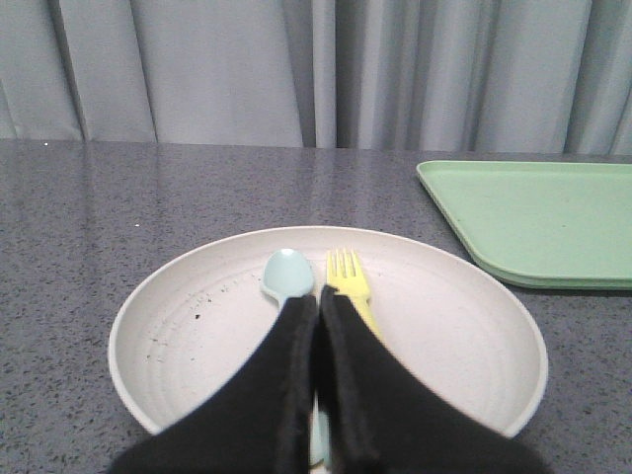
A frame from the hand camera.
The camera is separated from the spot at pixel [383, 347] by 9.2 centimeters.
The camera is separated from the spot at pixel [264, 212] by 43.1 centimeters.
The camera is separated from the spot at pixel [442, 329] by 27.1 centimeters.
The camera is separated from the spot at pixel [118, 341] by 21.3 centimeters.
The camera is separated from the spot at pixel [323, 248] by 33.1 centimeters.
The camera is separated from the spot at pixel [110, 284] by 31.0 centimeters.
